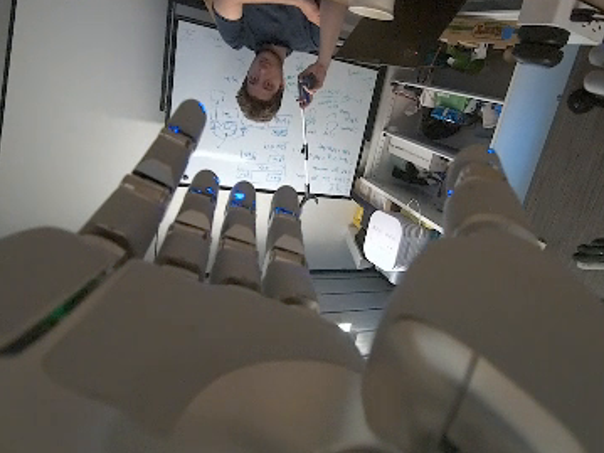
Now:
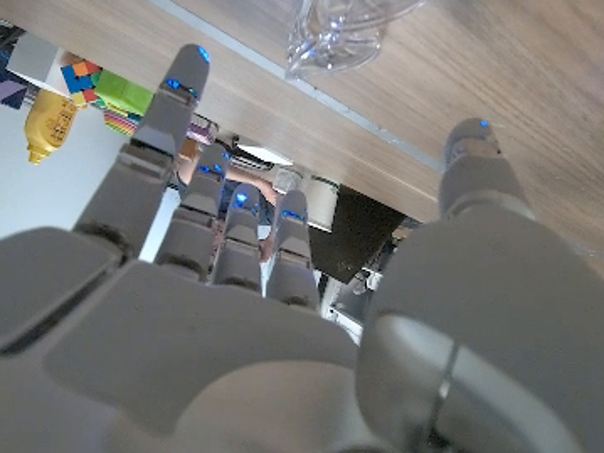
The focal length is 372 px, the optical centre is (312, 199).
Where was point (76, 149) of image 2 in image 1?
[105, 0]
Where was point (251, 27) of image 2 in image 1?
out of view
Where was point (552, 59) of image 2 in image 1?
out of view
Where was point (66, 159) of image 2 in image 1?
[98, 13]
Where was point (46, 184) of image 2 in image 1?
[89, 44]
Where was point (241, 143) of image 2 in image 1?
out of view
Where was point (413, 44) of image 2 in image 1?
out of view
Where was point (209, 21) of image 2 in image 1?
out of view
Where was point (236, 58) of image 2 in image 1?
out of view
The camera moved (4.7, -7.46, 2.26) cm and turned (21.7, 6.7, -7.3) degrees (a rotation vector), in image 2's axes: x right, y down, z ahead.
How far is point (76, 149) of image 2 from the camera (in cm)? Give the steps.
Same point in image 1: (105, 0)
Lens distortion: small, but non-square pixels can throw off triangulation
Depth by eye ≈ 184.0 cm
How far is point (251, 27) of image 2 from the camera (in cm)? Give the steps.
Same point in image 1: out of view, so can't triangulate
Depth by eye ≈ 22.3 cm
